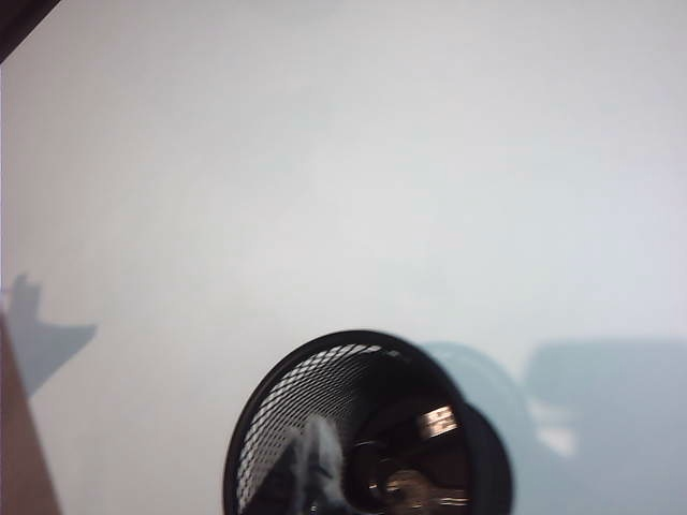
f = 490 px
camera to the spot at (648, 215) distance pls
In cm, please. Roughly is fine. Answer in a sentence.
The spot at (648, 215) appears at a camera distance of 24 centimeters.

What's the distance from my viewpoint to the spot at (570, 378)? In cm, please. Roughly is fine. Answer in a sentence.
Measured from the camera, the spot at (570, 378) is 23 centimeters away.

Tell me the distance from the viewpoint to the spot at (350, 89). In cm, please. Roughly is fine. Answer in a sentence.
The estimated depth of the spot at (350, 89) from the camera is 37 centimeters.

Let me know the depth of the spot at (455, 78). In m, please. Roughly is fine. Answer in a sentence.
The spot at (455, 78) has a depth from the camera of 0.33 meters.

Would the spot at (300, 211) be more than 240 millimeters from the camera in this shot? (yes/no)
yes

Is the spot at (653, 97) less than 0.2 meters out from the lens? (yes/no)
no

